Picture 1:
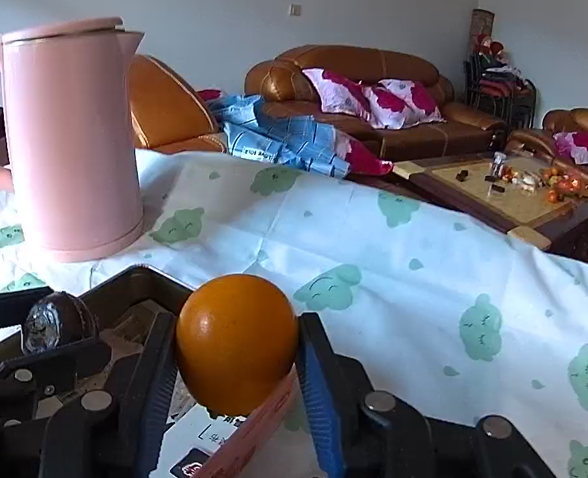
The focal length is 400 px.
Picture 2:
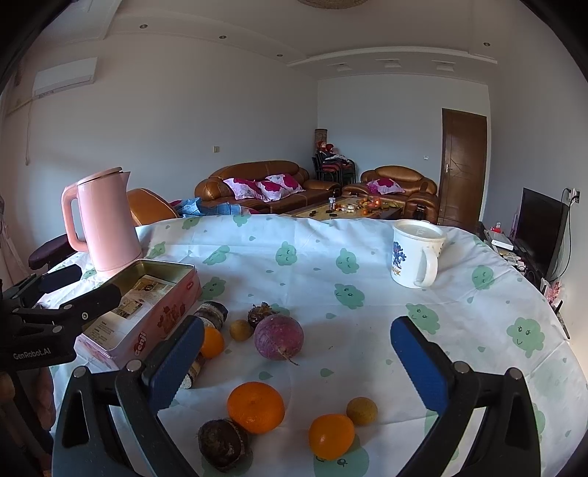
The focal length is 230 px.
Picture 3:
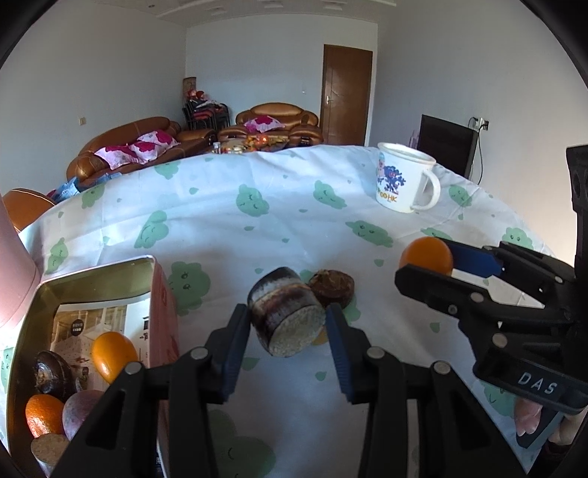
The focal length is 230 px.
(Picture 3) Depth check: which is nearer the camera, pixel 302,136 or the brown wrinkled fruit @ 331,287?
the brown wrinkled fruit @ 331,287
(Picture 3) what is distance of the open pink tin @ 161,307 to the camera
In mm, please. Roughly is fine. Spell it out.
one hundred thirty-two millimetres
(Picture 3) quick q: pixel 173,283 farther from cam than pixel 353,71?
no
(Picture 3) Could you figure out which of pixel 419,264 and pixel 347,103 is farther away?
pixel 347,103
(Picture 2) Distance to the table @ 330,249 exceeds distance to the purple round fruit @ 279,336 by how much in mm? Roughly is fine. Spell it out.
two hundred forty-four millimetres
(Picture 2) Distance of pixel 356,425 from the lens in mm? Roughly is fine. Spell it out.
one hundred fifty millimetres
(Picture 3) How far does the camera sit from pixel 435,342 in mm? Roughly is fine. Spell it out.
one hundred fifty millimetres
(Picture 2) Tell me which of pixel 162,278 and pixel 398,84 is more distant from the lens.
pixel 398,84
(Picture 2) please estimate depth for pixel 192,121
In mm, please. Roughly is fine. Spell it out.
two thousand two hundred ninety-five millimetres
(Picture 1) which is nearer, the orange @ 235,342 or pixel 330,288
the orange @ 235,342
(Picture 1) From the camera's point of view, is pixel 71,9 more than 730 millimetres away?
yes
